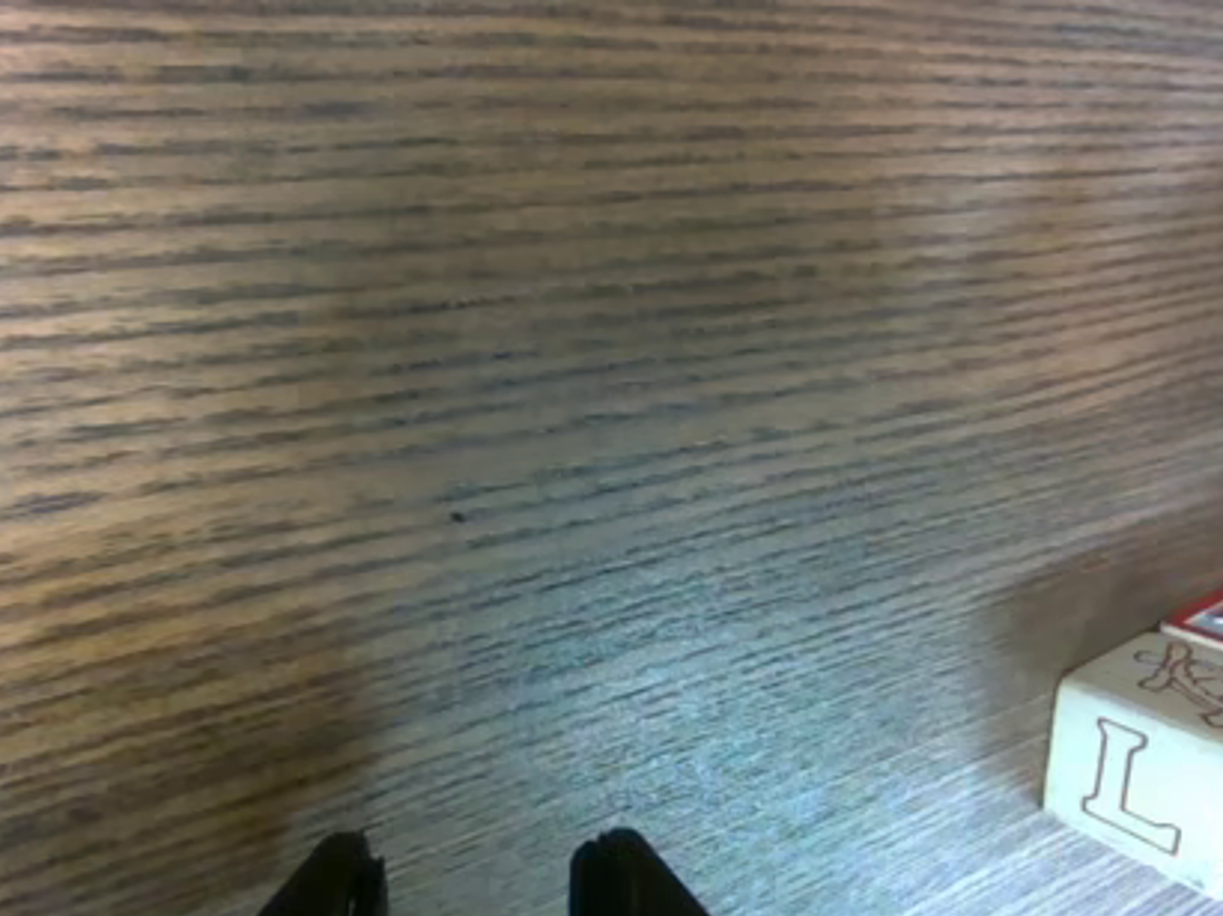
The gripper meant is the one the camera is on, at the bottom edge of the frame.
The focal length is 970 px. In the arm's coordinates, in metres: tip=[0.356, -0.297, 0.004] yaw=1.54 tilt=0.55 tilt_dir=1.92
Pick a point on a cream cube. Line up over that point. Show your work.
Cream cube: at (1194, 729)
Going straight down, the gripper lands at: (413, 808)
Error right in the image ≈ 0.127 m
Error up in the image ≈ -0.011 m (measured parallel to the ground, though from here the point appears above the landing spot)
Image right, in the arm's axes = (cos(yaw), sin(yaw)) = (cos(1.54), sin(1.54)) = (0.031, 1.000)
Image up, in the arm's axes = (-sin(yaw), cos(yaw)) = (-1.000, 0.031)
Move = error right * image right + error up * image up = 0.127 * (0.031, 1.000) + (-0.011) * (-1.000, 0.031) = (0.015, 0.127) m
Target = tip + move = (0.356, -0.297) + (0.015, 0.127) = (0.371, -0.170) m
Length of the move = sqrt(0.015^2 + 0.127^2) = 0.128 m
Lined up before moving (within 0.02 m)? 0.128 >= 0.02, so no
